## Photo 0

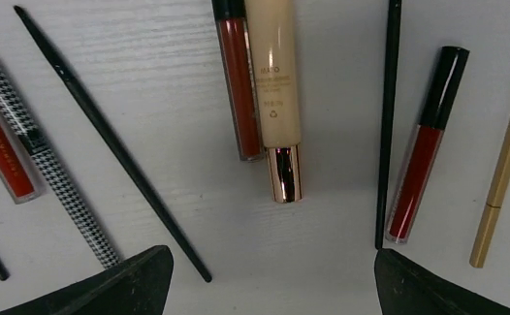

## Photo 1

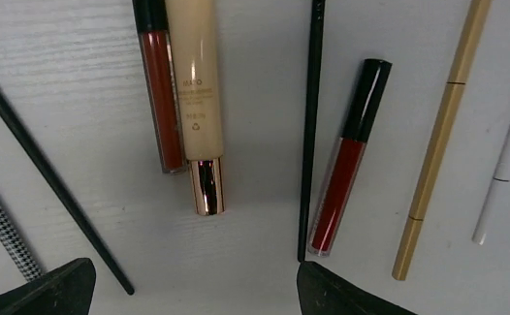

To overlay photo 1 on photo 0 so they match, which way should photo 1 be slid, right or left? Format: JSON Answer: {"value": "right"}
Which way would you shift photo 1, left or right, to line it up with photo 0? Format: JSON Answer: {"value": "right"}
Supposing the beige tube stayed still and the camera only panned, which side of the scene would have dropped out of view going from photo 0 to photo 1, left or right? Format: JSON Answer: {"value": "left"}
